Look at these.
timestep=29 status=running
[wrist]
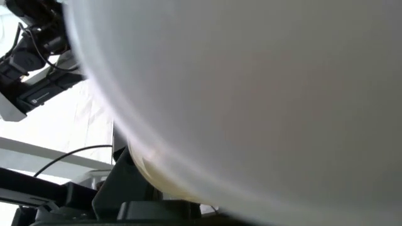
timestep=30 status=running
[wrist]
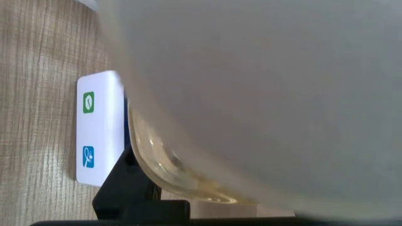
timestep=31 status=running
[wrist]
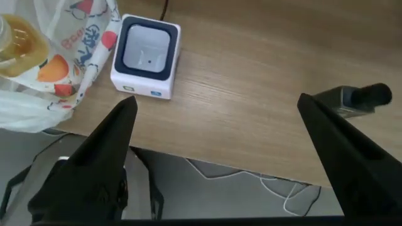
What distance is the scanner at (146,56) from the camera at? 12.4 inches
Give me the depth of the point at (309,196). 44.3 inches
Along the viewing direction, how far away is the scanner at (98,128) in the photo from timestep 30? 6.6 inches
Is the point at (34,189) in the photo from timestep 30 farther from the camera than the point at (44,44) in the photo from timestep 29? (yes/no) No
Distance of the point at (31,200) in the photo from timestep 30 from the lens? 6.3 inches
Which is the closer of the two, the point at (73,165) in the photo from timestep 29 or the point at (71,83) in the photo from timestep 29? The point at (71,83) in the photo from timestep 29
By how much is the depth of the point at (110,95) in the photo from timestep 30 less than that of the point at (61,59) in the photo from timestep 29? 12.4 inches
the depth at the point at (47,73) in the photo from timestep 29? 19.1 inches
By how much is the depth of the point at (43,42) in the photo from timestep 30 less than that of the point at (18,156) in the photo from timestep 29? 40.0 inches
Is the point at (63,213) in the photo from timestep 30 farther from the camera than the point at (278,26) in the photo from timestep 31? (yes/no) No
